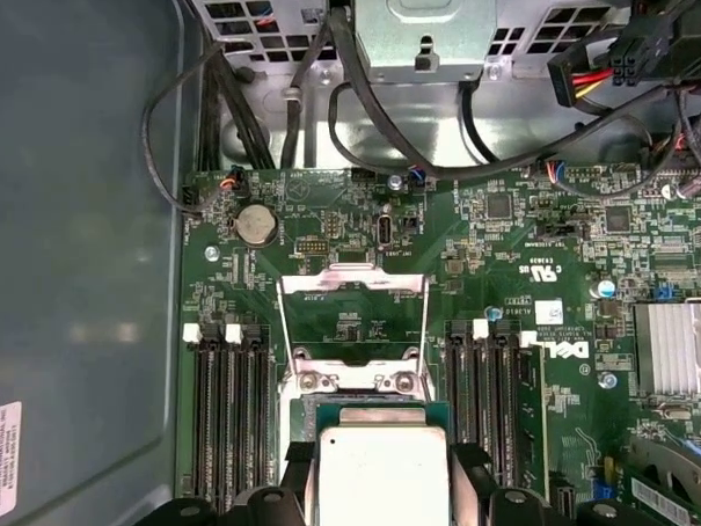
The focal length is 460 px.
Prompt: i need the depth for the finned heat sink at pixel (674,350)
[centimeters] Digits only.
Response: 20.9

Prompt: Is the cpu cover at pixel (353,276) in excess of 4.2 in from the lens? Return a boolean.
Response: True

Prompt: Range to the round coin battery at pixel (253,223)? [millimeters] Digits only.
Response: 232

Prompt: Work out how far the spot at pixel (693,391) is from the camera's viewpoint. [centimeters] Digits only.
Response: 20.7

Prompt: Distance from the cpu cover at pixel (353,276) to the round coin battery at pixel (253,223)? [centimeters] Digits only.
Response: 5.8

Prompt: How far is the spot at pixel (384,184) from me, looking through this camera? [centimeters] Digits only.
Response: 23.6

